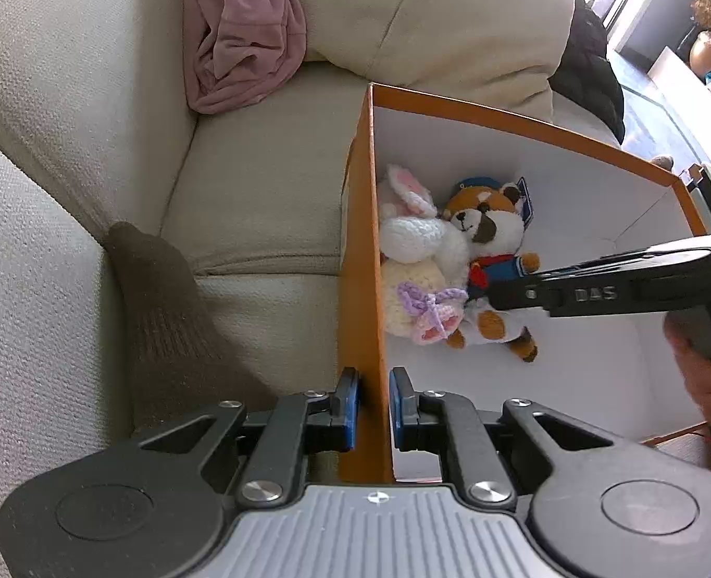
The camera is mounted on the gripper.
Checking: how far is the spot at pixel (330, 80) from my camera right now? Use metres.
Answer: 0.349
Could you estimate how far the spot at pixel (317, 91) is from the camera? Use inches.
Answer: 13.5
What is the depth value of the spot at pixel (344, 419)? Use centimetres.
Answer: 9.6
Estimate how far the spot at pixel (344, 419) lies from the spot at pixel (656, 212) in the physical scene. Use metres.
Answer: 0.306
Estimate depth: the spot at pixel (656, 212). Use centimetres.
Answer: 24.5
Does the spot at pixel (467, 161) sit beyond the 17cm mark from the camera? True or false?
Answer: True
